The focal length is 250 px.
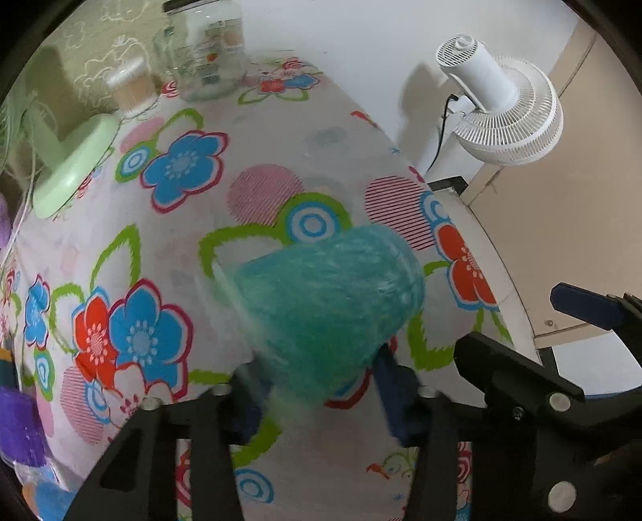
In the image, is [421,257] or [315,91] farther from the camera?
[315,91]

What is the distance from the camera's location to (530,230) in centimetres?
78.7

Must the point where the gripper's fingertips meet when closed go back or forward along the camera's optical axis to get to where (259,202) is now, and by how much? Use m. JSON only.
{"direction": "forward", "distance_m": 0.030}

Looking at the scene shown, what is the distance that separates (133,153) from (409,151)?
76.7cm

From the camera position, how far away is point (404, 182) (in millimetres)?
177

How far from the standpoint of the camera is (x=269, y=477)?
4.19 inches

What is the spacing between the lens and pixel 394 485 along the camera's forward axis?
108 mm

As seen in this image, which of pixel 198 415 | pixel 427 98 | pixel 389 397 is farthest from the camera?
pixel 427 98

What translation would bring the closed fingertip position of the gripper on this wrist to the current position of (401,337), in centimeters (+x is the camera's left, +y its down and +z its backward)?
(-4.7, 0.0, -0.9)

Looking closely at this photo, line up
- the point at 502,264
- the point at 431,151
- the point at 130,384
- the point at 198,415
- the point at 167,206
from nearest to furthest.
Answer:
the point at 198,415, the point at 130,384, the point at 167,206, the point at 431,151, the point at 502,264

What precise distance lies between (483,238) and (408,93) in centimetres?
89.4

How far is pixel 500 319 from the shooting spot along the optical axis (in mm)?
148

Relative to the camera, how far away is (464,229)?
1059mm

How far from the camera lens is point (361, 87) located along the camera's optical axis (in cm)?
40.6

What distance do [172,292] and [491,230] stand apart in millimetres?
1319

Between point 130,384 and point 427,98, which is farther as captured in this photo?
point 427,98

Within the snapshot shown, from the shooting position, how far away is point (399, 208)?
6.63 inches

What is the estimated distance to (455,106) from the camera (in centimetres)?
33.5

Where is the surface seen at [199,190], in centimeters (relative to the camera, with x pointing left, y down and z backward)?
(9.4, -6.7, -16.1)

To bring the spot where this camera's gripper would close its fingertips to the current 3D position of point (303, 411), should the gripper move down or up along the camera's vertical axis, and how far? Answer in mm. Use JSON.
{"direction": "down", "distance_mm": 38}

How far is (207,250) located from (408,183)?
0.515 feet

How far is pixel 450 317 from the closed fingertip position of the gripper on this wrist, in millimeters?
86

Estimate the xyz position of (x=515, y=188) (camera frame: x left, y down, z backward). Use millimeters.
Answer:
(-837, -394, -779)

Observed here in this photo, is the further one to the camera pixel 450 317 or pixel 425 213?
pixel 425 213

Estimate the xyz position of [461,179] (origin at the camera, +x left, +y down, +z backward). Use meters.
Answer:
(-0.722, -0.522, -1.066)

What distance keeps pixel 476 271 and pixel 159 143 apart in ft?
1.010

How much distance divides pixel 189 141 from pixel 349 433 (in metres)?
0.263
